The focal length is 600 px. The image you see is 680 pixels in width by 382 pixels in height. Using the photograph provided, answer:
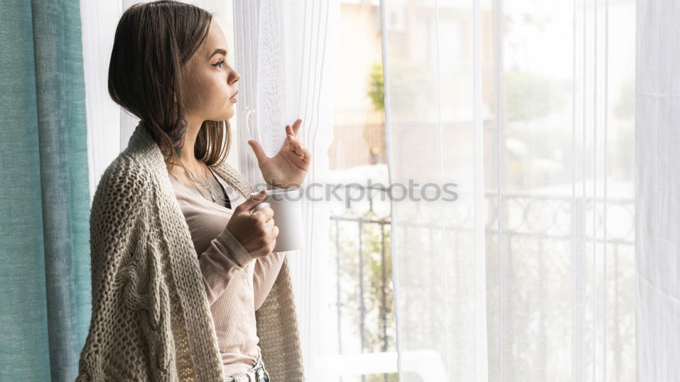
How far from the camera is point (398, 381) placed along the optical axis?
104cm

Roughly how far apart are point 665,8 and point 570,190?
10.6 inches

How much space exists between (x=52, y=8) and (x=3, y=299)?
2.35ft

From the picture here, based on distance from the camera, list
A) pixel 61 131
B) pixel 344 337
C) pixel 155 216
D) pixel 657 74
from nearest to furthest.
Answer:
1. pixel 657 74
2. pixel 155 216
3. pixel 61 131
4. pixel 344 337

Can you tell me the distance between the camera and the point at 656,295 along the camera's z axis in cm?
82

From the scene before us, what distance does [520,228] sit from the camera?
0.92m

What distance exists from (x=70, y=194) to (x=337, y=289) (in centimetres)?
138

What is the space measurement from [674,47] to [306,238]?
699 millimetres

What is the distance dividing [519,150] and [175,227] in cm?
54

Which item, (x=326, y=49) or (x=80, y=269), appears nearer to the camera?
(x=326, y=49)

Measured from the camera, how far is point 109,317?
3.00 feet

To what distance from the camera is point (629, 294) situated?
859 mm

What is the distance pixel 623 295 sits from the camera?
34.0 inches

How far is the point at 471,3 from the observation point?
0.94 m

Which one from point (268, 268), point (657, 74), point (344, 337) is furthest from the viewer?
point (344, 337)

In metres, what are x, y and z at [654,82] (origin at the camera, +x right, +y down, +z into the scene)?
(0.41, -0.14, 0.80)

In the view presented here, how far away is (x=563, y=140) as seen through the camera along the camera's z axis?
88 centimetres

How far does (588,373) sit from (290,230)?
50cm

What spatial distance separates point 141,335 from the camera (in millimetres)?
929

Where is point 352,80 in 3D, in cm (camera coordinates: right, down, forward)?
(3, -26, 143)

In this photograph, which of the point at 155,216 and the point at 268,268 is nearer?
the point at 155,216

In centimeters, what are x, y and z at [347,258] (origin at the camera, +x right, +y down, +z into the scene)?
(4, 31, 271)

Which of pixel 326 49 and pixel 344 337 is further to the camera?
pixel 344 337
